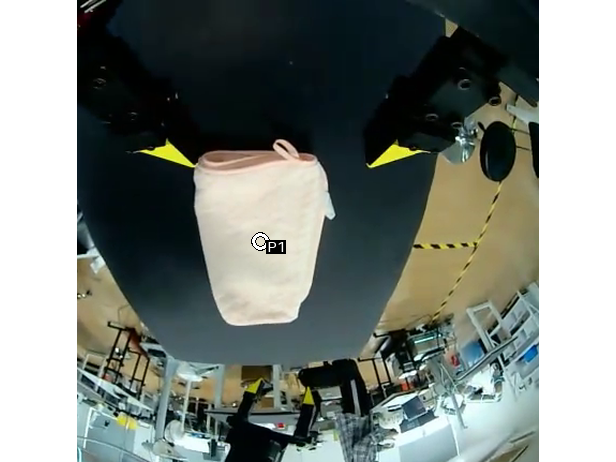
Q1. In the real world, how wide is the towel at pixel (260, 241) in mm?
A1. about 194 mm

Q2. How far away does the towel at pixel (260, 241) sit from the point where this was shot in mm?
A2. about 342 mm

